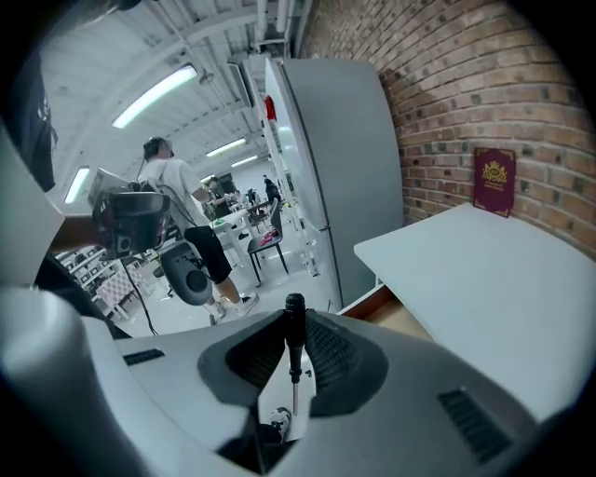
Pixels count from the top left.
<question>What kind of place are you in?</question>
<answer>I am in a bright indoor workspace with long ceiling lights and a brick wall on one side.</answer>
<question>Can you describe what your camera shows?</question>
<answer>My gripper is holding a dark screwdriver in front of a white tabletop with an open drawer, beside a tall grey fridge-like cabinet, with people and desks in the background.</answer>
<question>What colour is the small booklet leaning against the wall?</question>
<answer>It is dark maroon with gold markings.</answer>
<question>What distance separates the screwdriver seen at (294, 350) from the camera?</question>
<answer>10.0 cm</answer>
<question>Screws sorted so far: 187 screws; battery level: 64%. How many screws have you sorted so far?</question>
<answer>I have sorted 187 screws so far.</answer>
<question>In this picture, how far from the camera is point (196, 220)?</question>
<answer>85.6 cm</answer>
